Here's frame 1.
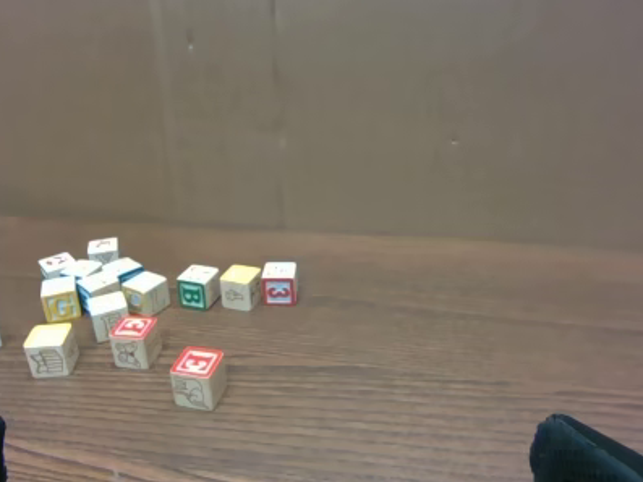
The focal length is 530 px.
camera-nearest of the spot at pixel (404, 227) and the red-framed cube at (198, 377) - The red-framed cube at (198, 377).
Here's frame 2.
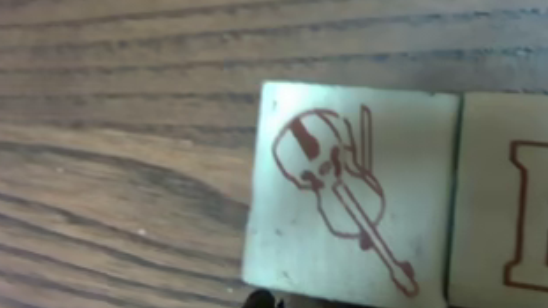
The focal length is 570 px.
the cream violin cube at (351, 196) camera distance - 8 cm.
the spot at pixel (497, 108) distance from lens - 7 cm.
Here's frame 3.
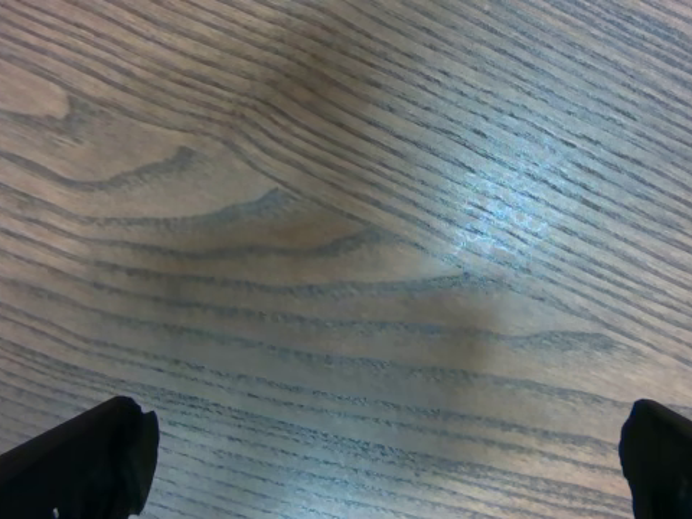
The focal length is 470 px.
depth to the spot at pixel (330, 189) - 15 cm.
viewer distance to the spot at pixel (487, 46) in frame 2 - 10 cm.
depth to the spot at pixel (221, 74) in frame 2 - 12 cm.
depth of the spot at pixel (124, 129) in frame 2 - 13 cm.
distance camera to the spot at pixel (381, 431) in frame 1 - 35 cm.
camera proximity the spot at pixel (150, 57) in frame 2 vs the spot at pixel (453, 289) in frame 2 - The spot at pixel (453, 289) in frame 2.
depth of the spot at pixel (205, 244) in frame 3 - 15 cm.
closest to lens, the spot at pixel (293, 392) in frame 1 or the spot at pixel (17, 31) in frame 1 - The spot at pixel (293, 392) in frame 1.
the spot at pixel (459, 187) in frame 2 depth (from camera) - 8 cm.
